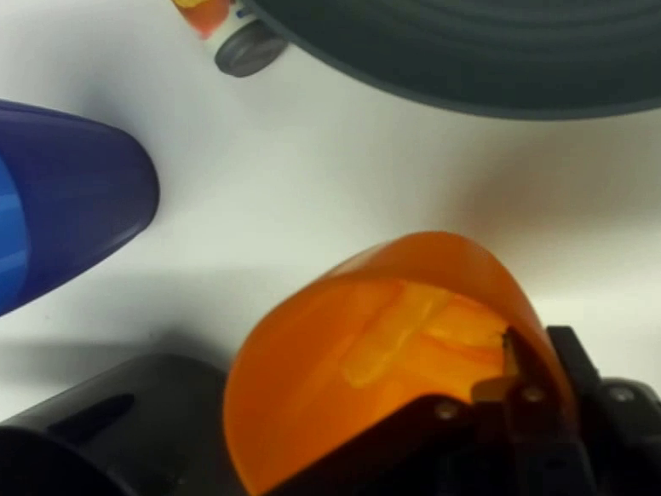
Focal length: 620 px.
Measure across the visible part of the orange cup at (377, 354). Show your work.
Actual size ≈ 7.7 cm
Edges: (225, 392), (536, 316)
Size in pixels = √((536 - 225)² + (392 - 316)²) = 320 px
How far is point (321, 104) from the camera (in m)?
0.239
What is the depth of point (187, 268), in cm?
27.8
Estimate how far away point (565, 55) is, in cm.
17.3
